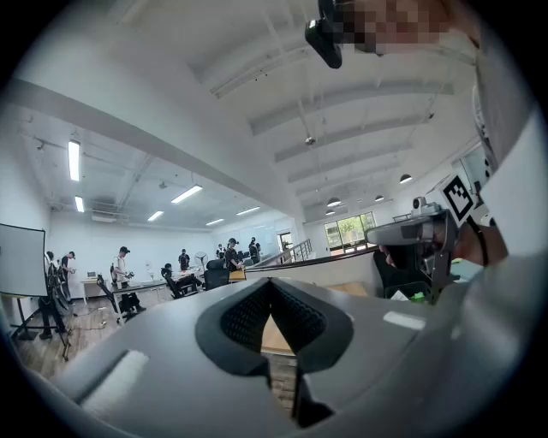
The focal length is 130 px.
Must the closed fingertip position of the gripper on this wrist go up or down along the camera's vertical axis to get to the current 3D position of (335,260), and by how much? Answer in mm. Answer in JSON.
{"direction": "down", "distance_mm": 380}

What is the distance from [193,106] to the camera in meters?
1.07

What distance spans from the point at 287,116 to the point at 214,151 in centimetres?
185.1

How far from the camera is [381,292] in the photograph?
92.7cm

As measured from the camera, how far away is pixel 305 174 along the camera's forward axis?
16.322 feet

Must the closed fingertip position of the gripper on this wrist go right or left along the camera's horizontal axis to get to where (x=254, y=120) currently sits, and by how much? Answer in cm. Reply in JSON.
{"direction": "left", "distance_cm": 33.4}

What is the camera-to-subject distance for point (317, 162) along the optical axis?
4.37 metres

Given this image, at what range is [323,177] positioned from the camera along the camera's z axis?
5293 millimetres

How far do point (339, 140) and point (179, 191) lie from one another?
18.349ft

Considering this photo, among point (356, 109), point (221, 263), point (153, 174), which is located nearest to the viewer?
point (221, 263)

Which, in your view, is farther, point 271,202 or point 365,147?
point 365,147

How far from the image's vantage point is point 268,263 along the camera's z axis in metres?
2.21

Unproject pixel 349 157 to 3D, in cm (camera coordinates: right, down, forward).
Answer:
(309.1, -229.4, 430.8)

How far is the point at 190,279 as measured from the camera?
351.8cm

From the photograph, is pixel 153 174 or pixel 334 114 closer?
pixel 334 114

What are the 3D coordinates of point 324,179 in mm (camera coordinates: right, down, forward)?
(2458, -1689, 5432)

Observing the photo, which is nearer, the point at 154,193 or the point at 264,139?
the point at 264,139

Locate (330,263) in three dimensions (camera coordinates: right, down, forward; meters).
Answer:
(0.601, 0.469, 1.169)

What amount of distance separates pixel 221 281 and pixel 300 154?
12.618ft

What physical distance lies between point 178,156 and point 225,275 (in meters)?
1.77

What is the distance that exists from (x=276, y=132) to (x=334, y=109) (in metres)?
1.50

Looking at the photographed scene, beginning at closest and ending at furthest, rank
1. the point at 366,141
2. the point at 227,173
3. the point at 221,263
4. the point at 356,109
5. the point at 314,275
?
the point at 314,275, the point at 227,173, the point at 221,263, the point at 356,109, the point at 366,141

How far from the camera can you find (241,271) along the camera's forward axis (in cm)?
273.9

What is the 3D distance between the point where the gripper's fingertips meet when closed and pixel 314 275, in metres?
1.31

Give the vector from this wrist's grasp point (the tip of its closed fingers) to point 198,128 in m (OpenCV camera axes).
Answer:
(-0.785, -1.007, 1.022)

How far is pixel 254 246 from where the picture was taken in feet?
17.21

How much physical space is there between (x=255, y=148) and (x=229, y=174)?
1487mm
